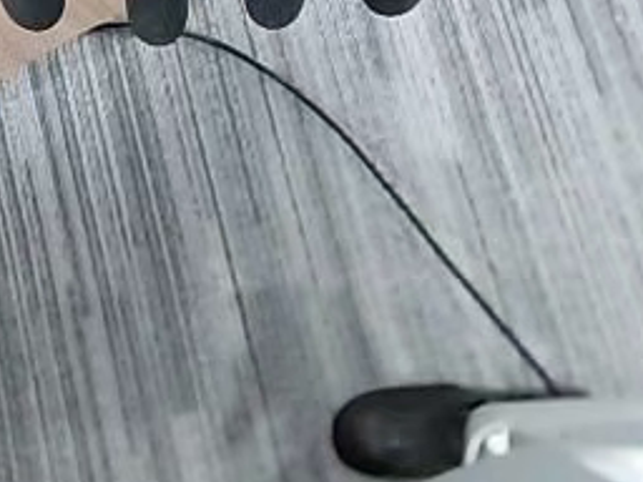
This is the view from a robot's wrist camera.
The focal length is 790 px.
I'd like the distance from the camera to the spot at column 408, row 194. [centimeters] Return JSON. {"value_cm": 65.0}
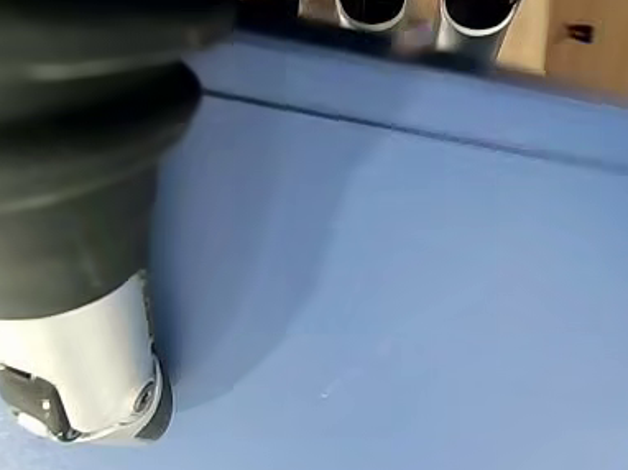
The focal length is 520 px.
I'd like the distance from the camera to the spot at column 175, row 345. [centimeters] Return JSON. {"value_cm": 13.5}
